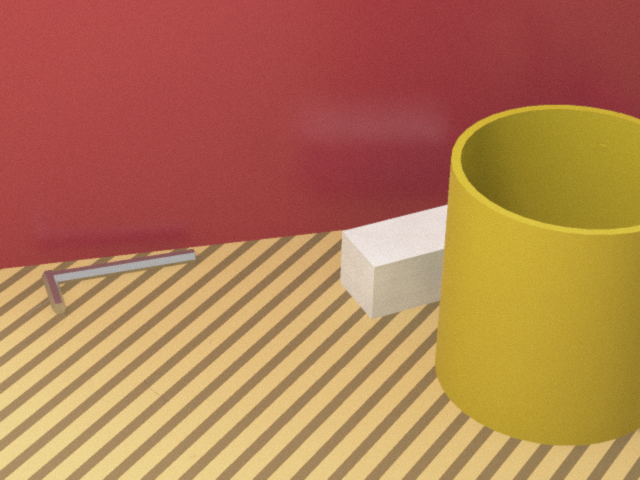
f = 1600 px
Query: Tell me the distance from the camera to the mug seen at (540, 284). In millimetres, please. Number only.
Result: 502
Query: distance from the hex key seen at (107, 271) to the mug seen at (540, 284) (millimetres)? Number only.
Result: 184
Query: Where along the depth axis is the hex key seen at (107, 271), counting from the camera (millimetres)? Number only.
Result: 608
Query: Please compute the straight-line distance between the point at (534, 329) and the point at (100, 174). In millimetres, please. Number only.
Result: 183
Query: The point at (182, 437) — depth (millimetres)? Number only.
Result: 534
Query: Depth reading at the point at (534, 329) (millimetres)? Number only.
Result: 512
